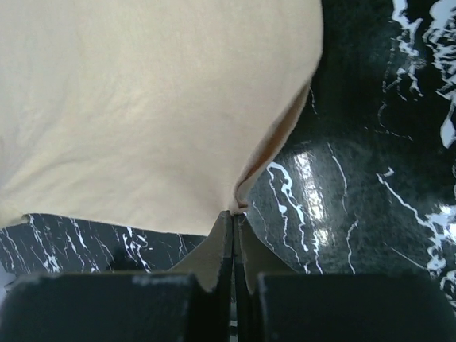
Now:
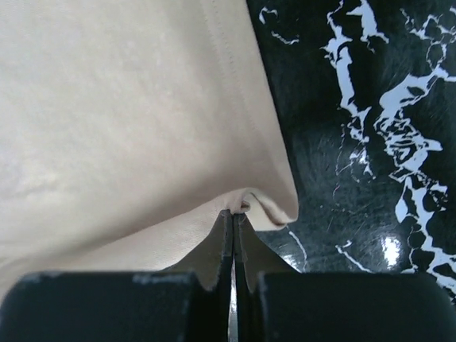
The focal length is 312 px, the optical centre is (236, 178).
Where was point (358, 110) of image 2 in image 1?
[409, 23]
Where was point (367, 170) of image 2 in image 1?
[414, 87]
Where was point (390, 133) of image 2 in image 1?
[439, 44]
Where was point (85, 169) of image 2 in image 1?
[167, 86]
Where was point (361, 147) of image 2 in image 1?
[409, 61]
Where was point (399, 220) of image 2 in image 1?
[445, 145]
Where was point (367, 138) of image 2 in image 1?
[416, 52]
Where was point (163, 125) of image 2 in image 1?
[235, 44]
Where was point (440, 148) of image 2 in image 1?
out of view
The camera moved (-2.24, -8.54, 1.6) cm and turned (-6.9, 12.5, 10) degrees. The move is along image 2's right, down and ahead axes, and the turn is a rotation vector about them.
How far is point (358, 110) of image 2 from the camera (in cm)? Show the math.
Same point in image 1: (409, 23)
Lens distortion: small
With the camera's turn undone = (409, 23) rotated by (6.9, -12.5, -10) degrees = (306, -34)
Parallax in y = -34 - 110 = -144 px
Pixels from centre = -34 - 178 = -212 px
Depth = (focal length * move down - pixels from centre * move ahead) / parallax = (312 * (-8.54) - (-212) * 1.6) / (-144) = (-2664.48 - (-339.2)) / (-144) = -2325.28 / (-144) = 16.1 cm
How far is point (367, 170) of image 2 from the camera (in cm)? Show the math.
Same point in image 1: (414, 87)
Lens distortion: small
With the camera's turn undone = (414, 87) rotated by (6.9, -12.5, -10) degrees = (319, 32)
Parallax in y = 32 - 170 = -138 px
Pixels from centre = 32 - 178 = -146 px
Depth = (focal length * move down - pixels from centre * move ahead) / parallax = (312 * (-8.54) - (-146) * 1.6) / (-138) = (-2664.48 - (-233.6)) / (-138) = -2430.88 / (-138) = 17.6 cm
